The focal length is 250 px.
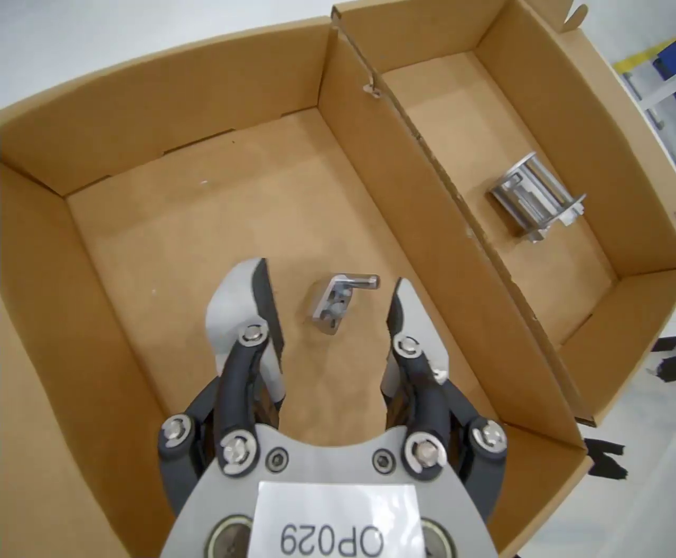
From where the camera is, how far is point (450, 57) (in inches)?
10.00

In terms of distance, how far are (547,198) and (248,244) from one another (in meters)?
0.24

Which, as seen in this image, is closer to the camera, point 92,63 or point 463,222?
point 463,222

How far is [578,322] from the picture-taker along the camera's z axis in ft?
0.75

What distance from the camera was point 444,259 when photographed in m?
0.17

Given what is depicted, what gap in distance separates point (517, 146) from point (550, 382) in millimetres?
239

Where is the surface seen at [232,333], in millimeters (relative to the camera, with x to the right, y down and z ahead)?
(-36, 18, 95)

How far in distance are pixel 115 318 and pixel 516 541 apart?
0.26 meters

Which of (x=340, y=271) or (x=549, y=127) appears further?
(x=549, y=127)

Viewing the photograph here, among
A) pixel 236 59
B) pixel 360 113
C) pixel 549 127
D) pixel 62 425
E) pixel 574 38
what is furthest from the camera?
pixel 574 38

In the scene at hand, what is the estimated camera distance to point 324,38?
15.7cm

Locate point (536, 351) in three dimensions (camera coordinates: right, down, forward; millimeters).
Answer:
(123, 39, 144)

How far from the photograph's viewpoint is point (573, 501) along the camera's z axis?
7.96 inches

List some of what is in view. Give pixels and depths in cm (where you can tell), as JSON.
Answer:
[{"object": "small metal bracket", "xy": [339, 302]}, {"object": "ribbed metal cylinder", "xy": [534, 205], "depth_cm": 19.7}, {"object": "cardboard wall", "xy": [448, 174]}]

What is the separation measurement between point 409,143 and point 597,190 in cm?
23.8

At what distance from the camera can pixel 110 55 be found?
0.611ft

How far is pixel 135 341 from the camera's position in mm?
158

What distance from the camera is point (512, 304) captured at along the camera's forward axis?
0.475 feet
